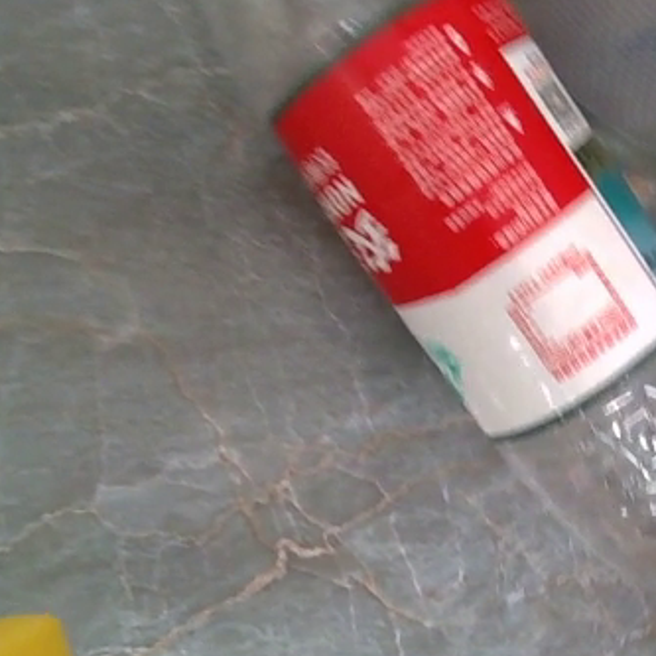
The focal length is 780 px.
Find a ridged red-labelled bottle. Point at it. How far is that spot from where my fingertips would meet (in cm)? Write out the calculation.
Where the fingertips would meet: at (455, 655), depth ≈ 9.4 cm
Ridged red-labelled bottle: at (404, 85), depth ≈ 15.6 cm
Forward = object depth - fingertip depth = 15.6 - 9.4 = 6.2 cm
Right of the fingertips ≈ -0.9 cm
Down from the fingertips ≈ -9.2 cm
Distance = sqrt(forward^2 + right^2 + down^2) = sqrt(6.2^2 + (-0.9)^2 + (-9.2)^2) = 11.1 cm
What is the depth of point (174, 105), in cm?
19.3
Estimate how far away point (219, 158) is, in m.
0.197
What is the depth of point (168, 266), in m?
0.190
